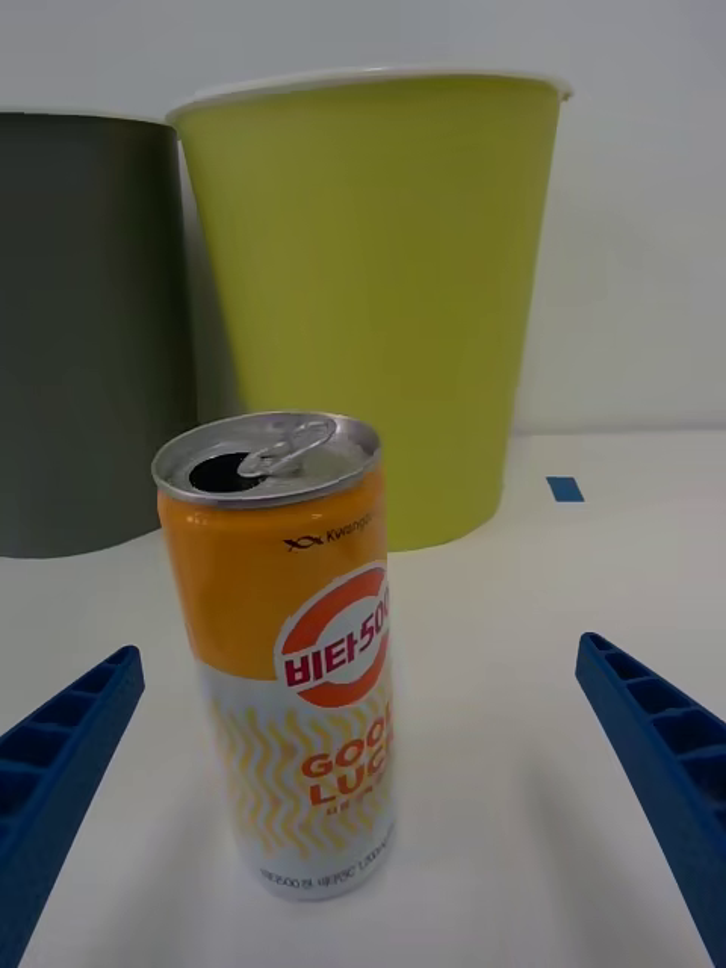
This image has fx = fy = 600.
### Not the length, the width: how wide is the can seen at <279, 555>?
Probably around 4.6 cm.

